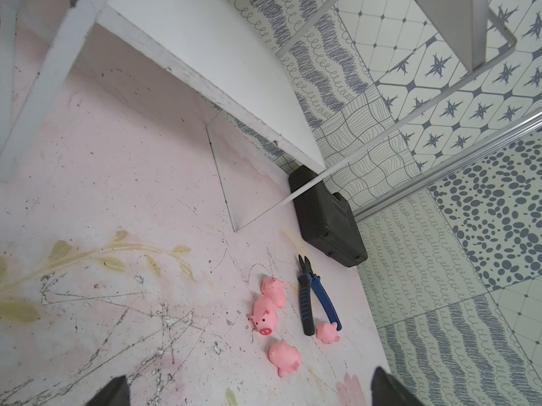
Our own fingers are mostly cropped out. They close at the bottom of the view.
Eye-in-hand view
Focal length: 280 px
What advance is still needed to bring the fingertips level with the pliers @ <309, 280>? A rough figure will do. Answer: 14 inches.
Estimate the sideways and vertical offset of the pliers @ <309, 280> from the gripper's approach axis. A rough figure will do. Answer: Right 4 inches / down 9 inches.
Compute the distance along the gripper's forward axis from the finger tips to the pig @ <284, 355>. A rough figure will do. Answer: 8 inches.
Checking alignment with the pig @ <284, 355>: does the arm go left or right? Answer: Right.
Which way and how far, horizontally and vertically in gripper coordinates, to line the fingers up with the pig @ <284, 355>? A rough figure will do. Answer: Right 2 inches / down 8 inches.
